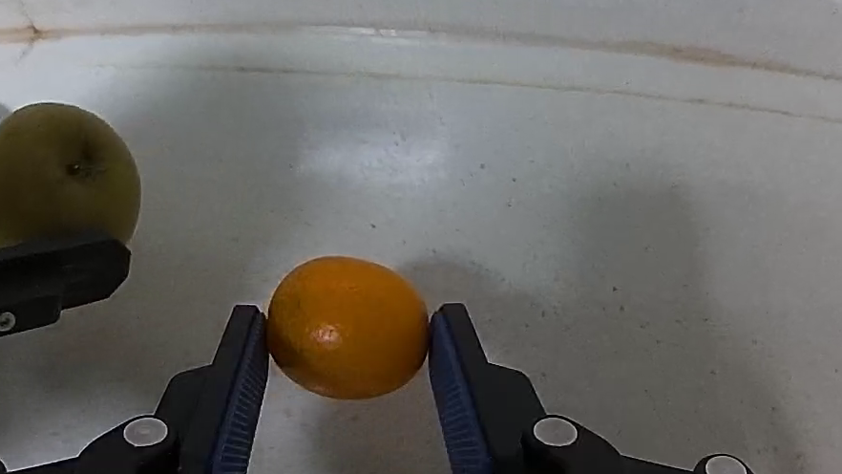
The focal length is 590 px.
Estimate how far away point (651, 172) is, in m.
0.189
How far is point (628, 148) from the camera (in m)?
0.198
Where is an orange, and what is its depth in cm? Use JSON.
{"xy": [347, 326], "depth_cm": 11.4}
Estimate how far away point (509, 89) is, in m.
0.226
